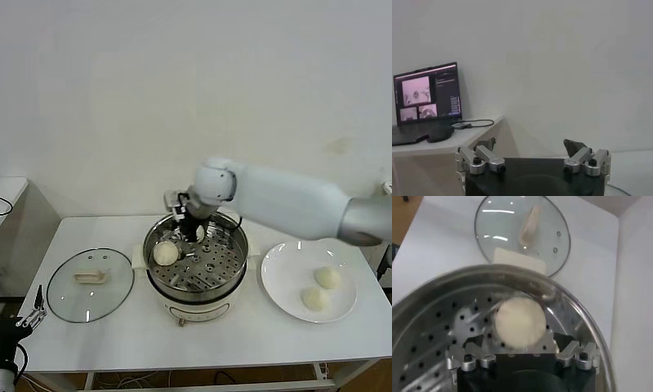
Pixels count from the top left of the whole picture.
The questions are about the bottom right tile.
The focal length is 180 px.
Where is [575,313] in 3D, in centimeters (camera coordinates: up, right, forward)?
(-2.8, 7.5, 25.3)

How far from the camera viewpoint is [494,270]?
0.236m

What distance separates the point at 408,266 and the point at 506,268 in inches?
11.17

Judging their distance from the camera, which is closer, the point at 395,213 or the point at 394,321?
the point at 394,321

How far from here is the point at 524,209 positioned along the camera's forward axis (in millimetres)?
529

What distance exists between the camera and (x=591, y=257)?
565mm

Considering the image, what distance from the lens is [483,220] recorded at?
1.570ft

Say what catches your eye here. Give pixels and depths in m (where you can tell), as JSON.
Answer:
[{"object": "glass cover", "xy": [521, 230]}, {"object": "baozi", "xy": [520, 321], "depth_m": 0.242}]

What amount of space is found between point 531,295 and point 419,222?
353 millimetres

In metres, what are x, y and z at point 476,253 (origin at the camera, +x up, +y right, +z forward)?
(0.105, -0.119, 0.449)

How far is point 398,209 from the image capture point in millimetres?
1060

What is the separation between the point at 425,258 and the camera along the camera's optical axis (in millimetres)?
404

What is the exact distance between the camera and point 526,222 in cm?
45.0

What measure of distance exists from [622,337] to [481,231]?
486mm

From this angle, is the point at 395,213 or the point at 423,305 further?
the point at 395,213

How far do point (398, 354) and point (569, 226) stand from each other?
1.816 ft

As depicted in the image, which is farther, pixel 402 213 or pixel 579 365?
pixel 402 213

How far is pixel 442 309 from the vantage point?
0.805 ft
